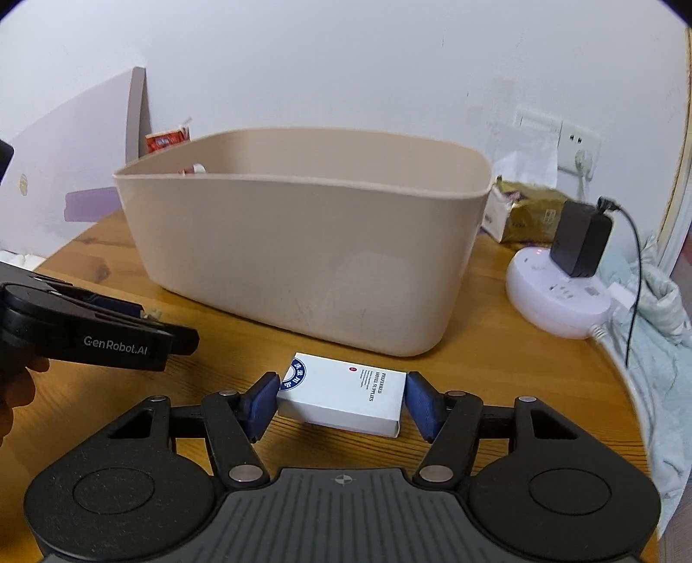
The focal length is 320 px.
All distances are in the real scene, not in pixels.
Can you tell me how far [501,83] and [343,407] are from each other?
0.56 m

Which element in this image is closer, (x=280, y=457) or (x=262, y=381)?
(x=262, y=381)

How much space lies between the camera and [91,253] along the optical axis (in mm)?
344

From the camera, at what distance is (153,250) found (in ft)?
0.75

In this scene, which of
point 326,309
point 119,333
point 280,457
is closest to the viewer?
point 119,333

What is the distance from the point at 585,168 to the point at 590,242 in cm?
33.2

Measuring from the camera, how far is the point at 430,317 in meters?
0.18

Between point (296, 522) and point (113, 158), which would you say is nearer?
point (296, 522)

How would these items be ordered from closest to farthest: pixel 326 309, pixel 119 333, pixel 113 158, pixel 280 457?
1. pixel 119 333
2. pixel 280 457
3. pixel 326 309
4. pixel 113 158

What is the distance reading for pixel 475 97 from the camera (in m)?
0.43

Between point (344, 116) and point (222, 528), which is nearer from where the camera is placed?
point (222, 528)

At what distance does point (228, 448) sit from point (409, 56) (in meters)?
0.58

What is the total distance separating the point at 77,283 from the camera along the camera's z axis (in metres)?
0.29

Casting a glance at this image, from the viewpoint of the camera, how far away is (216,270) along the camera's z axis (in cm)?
20.7

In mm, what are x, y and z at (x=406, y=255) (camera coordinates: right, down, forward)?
(30, -24, 154)

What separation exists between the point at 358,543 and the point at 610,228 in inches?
12.73

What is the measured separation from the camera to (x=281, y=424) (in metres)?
0.17

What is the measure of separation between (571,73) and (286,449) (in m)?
0.66

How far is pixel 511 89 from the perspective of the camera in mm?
399

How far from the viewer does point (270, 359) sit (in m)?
0.21

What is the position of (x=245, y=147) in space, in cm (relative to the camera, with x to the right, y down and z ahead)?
(-12.1, -19.2, 34.6)

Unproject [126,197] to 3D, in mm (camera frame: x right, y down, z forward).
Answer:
(-170, -83, 199)

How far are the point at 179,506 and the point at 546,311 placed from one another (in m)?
0.28
